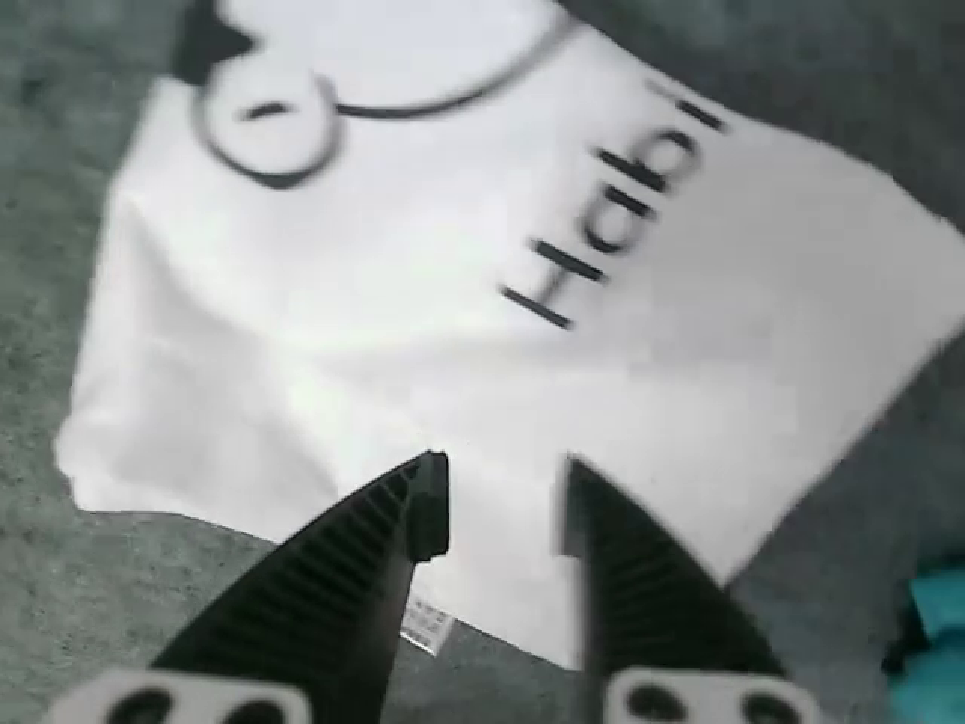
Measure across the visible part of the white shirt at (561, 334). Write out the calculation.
Physical size ≈ 20.0 cm
Endpoints: (110, 187), (861, 433)
Size in pixels = √((861 - 110)² + (433 - 187)²) = 790 px
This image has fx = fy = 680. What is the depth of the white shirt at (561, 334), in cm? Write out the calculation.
Depth = focal length · physical size / size in pixels = 680 · 20.0 / 790 = 17.2 cm
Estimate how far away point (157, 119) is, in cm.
15.3
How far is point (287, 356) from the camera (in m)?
0.181
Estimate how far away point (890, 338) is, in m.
0.171
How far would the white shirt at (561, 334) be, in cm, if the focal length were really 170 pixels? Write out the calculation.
Depth = focal length · physical size / size in pixels = 170 · 20.0 / 790 = 4.3 cm
